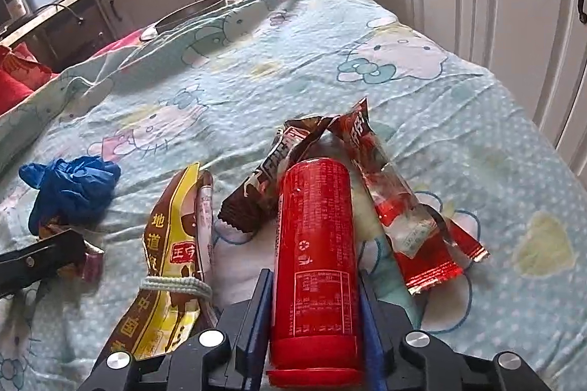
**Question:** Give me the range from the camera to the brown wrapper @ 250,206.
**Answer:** roughly 14.8 centimeters

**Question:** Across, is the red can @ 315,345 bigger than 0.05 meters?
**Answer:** no

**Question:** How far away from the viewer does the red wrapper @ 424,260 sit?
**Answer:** roughly 11.5 centimeters

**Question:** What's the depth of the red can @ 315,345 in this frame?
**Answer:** roughly 8.8 centimeters

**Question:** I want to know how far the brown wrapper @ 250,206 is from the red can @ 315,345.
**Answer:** roughly 8.0 centimeters

